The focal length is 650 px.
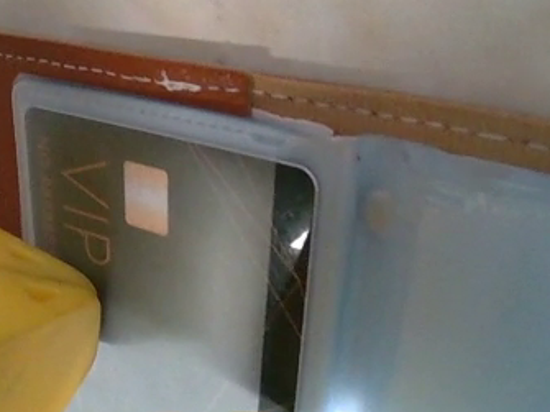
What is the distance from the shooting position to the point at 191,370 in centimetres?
10.7

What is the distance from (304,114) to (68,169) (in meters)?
0.04

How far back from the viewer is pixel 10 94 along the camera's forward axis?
107 millimetres

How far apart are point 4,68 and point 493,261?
8.3cm

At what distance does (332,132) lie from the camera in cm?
8.8

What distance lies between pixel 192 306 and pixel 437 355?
1.46 inches

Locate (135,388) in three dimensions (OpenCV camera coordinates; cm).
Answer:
(-2.5, 3.3, 11.5)

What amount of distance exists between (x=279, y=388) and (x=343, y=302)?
0.061ft

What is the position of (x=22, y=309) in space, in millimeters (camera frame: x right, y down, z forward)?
(-37, 15, 90)

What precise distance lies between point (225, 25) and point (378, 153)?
0.03m

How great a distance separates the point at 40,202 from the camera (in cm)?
11.1

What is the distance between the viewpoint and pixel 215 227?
3.74 inches

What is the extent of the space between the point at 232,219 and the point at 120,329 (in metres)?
0.03

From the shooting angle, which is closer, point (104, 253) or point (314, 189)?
point (314, 189)

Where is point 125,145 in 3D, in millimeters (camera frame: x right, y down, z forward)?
(-23, -9, 98)

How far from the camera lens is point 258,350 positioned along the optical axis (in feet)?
0.33

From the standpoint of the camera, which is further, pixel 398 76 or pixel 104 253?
pixel 104 253

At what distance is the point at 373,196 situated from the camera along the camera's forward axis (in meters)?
0.09

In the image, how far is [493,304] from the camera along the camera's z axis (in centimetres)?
8.6

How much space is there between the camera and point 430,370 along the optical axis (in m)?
0.09

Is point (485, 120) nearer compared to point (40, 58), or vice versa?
point (485, 120)
